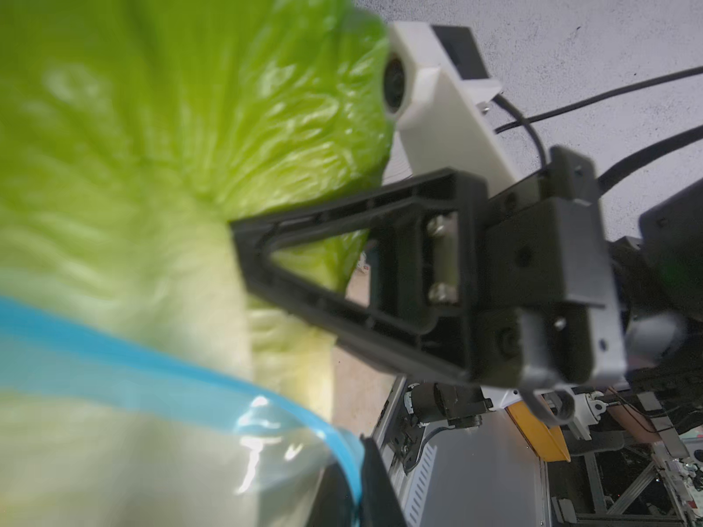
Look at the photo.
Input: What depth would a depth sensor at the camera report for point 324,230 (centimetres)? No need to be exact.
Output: 8cm
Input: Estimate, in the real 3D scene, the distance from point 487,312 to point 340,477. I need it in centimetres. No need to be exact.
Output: 6cm
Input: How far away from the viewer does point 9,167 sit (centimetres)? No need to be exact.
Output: 4cm
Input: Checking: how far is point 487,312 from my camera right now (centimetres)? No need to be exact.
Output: 8cm
